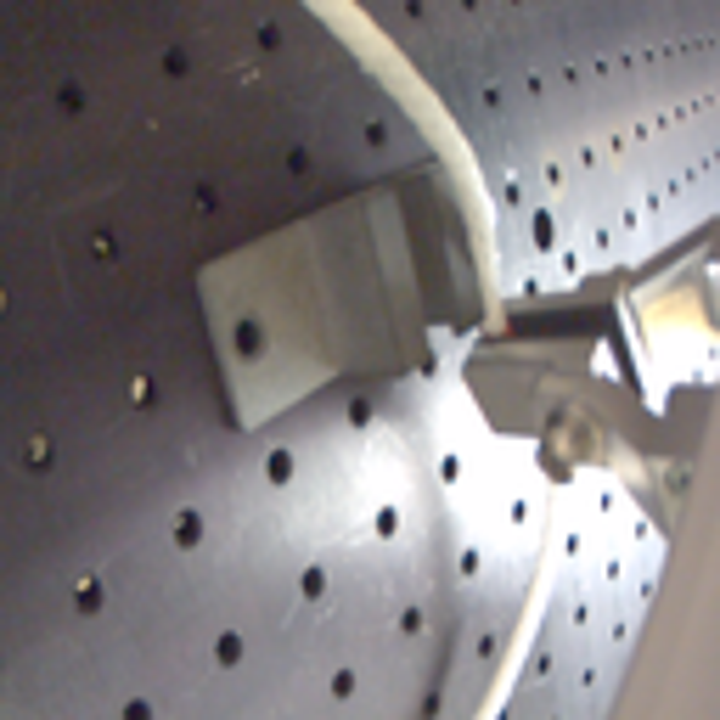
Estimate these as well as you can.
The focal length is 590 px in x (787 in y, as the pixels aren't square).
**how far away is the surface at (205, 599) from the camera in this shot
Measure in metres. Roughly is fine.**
0.13 m

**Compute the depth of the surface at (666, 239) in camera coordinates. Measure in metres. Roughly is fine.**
0.24 m

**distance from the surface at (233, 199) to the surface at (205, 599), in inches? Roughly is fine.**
3 in

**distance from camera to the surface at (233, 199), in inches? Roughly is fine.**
5 in

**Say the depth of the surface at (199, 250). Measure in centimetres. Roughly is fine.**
12 cm

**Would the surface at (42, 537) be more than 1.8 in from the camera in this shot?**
yes

